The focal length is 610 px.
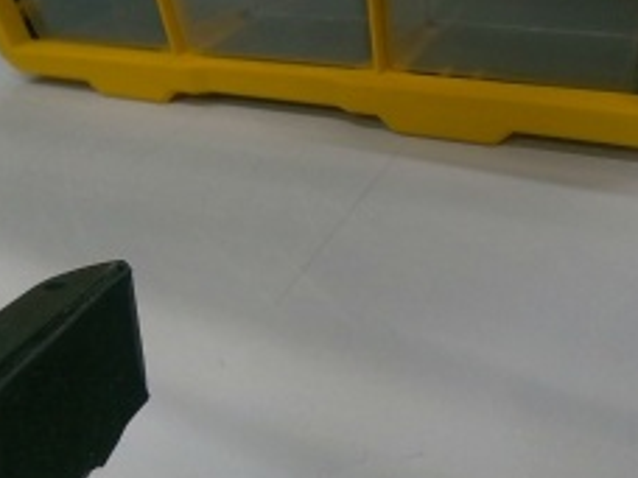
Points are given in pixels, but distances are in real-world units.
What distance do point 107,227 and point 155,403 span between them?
0.105 metres

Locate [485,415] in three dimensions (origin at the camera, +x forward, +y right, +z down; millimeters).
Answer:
(159, 45, 48)

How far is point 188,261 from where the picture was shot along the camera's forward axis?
236mm

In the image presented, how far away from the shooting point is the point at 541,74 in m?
0.251

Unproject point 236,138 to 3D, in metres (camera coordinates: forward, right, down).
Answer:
(0.313, -0.040, -0.050)

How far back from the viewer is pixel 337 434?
163mm

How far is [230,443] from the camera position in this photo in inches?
6.56

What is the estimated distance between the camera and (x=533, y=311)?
0.186 metres

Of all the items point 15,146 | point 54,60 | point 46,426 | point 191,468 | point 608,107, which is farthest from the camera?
point 54,60

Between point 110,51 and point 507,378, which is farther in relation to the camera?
point 110,51

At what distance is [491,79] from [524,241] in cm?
8.7

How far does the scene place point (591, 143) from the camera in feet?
0.846

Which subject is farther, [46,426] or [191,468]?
[191,468]

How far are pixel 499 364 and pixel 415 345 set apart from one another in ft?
0.086

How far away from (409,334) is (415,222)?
5.9 cm

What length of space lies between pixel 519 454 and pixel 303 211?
13.6cm

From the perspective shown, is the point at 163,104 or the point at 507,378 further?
the point at 163,104

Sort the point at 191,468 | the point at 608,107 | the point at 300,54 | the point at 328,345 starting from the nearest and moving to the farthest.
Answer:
the point at 191,468, the point at 328,345, the point at 608,107, the point at 300,54

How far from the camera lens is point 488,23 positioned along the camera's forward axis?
0.251m

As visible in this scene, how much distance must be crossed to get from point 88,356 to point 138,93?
0.316 m

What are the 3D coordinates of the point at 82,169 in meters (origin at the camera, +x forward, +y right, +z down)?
(0.310, -0.113, -0.033)

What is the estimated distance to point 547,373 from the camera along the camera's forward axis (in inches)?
6.57

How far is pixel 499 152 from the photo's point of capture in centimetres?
26.5
